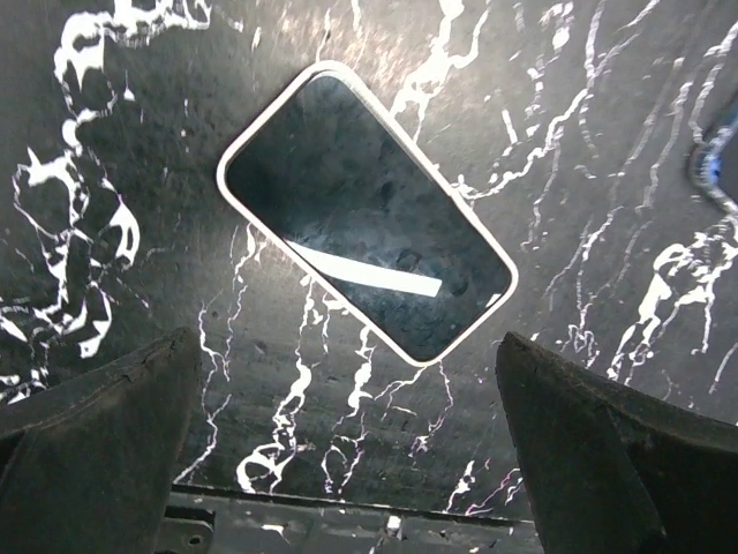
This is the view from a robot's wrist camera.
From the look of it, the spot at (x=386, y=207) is 23.1cm from the camera.
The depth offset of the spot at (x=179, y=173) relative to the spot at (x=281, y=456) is -6.9cm.
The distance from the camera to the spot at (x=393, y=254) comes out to 24.1cm.
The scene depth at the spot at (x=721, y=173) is 27.4cm.
